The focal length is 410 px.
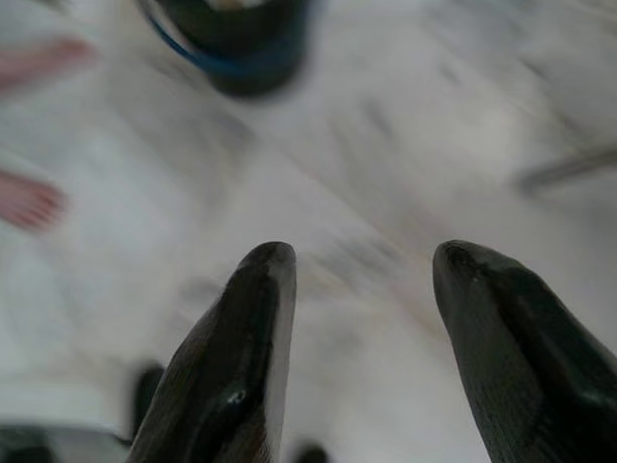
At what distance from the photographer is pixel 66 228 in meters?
0.792

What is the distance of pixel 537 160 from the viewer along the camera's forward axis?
2.579 ft

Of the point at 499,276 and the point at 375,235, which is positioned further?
the point at 375,235

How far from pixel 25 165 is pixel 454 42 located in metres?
0.905

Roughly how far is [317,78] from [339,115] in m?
0.094

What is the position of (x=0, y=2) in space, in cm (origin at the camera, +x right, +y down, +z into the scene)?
(-70.4, -52.3, 92.6)

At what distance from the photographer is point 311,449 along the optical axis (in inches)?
25.06

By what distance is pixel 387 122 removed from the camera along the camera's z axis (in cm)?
78.8

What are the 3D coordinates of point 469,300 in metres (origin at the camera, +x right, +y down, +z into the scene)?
(0.031, 0.013, 0.081)

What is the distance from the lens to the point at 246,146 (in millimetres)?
802

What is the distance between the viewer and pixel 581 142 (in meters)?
0.792

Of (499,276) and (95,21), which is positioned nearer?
(499,276)

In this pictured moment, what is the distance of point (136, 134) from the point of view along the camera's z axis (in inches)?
32.48

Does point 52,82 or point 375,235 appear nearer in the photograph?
point 375,235

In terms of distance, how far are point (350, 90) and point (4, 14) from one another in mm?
808

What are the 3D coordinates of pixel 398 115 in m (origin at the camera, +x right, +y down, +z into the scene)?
(0.173, -0.225, 0.790)

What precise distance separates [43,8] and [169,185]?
538mm

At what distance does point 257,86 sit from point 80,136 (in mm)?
383

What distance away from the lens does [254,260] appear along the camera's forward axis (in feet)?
0.259

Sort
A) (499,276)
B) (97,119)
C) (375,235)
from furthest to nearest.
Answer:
1. (97,119)
2. (375,235)
3. (499,276)

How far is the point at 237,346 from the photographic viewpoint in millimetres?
61

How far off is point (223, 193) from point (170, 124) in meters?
0.189

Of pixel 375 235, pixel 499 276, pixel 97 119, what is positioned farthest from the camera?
pixel 97 119
